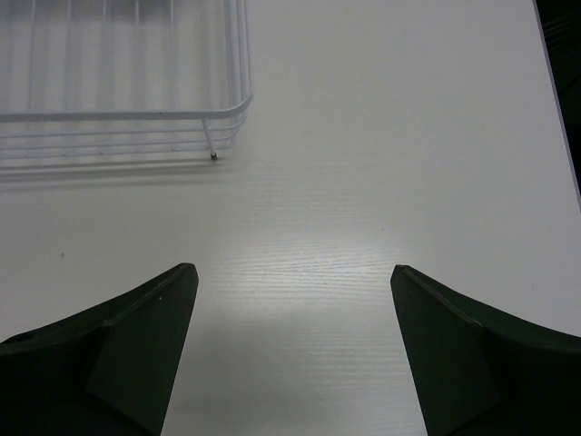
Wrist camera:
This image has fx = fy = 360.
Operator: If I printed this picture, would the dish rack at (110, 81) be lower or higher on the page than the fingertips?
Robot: higher
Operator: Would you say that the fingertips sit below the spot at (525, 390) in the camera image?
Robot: no
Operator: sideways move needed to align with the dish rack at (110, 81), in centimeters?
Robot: 17.3 to the left
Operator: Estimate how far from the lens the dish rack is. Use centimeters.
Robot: 33.7
